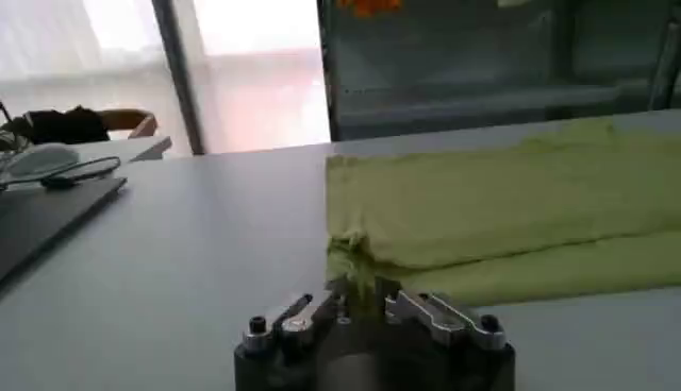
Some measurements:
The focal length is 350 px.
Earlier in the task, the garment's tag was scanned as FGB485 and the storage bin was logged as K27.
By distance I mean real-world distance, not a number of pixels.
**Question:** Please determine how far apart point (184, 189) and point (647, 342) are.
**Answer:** 18.1 inches

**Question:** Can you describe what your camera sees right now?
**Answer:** My gripper is at the bottom of the view, at the edge of a green piece of fabric lying on a pale grey table. On the left there is a dark flat item with a cable near it, and a bright window with a sheer covering is behind. A dark shelf or cabinet stands at the back on the right.

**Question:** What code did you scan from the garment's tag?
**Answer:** FGB485

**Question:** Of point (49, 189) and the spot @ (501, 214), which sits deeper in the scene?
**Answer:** point (49, 189)

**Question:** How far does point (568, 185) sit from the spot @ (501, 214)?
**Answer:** 3.9 inches

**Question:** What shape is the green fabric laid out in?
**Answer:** It is laid out in a roughly rectangular shape.

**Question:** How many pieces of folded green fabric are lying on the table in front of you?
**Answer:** There is one piece of green fabric on the table.

